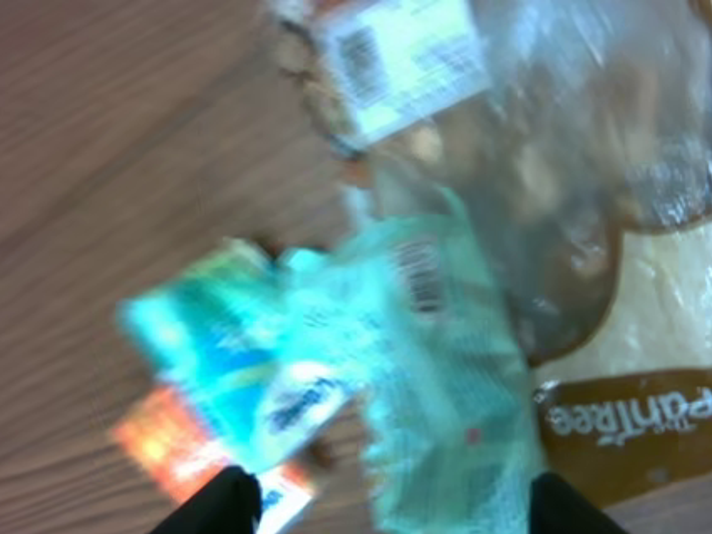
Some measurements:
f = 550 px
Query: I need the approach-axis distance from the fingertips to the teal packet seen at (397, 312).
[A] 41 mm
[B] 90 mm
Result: [B] 90 mm
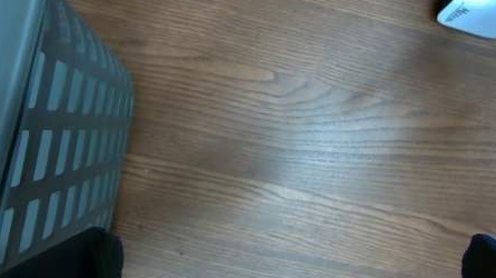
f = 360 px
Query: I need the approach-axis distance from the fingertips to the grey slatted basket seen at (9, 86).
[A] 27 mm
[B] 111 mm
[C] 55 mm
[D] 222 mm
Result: [C] 55 mm
